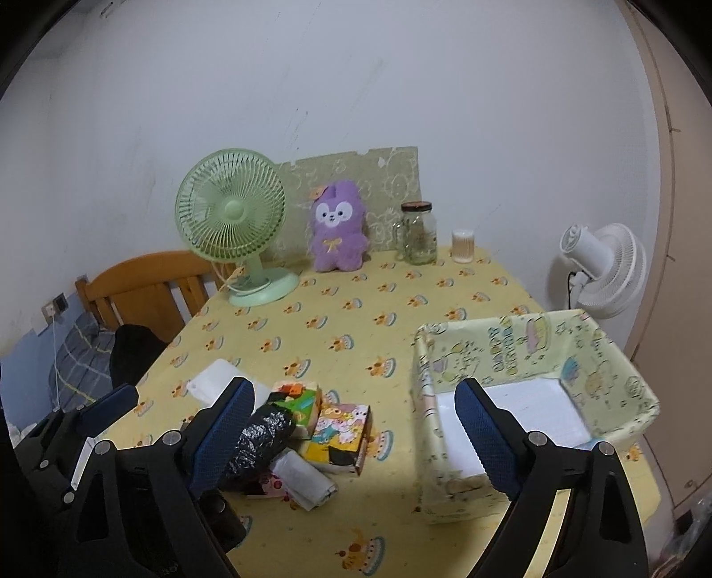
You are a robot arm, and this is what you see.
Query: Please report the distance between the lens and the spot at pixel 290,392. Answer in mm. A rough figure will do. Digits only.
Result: 287
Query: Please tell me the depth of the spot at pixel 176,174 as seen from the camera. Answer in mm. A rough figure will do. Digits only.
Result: 625
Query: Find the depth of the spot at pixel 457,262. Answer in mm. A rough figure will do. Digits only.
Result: 603
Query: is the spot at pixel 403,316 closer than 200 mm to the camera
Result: no
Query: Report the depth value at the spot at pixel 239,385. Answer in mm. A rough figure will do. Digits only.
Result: 101
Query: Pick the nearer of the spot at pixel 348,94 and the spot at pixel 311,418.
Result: spot at pixel 311,418
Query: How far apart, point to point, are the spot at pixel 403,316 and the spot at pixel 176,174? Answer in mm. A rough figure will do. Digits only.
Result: 756
